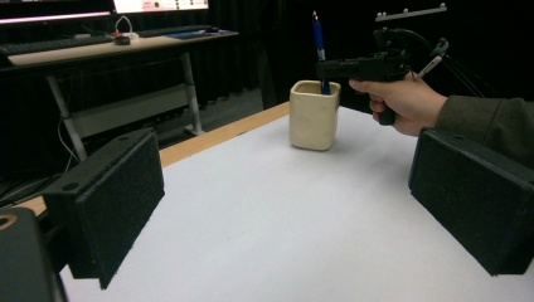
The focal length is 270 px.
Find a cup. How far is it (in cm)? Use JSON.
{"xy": [314, 106], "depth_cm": 45.6}
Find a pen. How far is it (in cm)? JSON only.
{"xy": [325, 84], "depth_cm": 46.5}
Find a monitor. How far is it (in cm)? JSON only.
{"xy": [17, 14], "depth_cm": 113.4}
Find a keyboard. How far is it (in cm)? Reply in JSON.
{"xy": [73, 43], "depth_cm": 118.2}
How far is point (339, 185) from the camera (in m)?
0.41
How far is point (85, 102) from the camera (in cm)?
172.1
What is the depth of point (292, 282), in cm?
27.3
